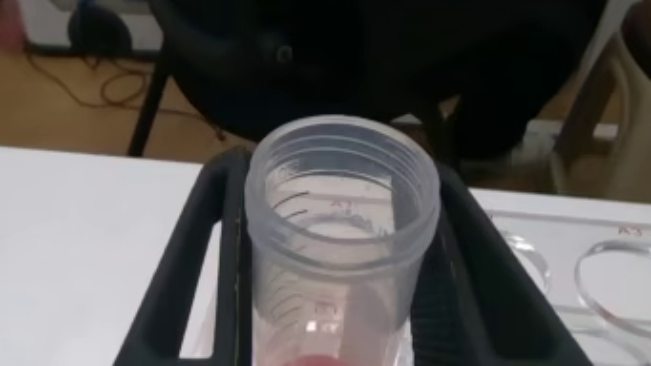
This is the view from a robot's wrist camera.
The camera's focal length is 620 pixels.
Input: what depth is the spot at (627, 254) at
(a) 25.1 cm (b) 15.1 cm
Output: a
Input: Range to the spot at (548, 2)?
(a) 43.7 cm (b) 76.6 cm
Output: b
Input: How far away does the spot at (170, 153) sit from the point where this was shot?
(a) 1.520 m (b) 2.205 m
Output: a
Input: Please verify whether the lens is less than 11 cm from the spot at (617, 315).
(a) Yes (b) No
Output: b
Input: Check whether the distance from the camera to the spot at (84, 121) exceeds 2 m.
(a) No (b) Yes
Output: a
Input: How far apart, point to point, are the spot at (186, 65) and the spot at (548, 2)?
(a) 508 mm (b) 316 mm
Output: a
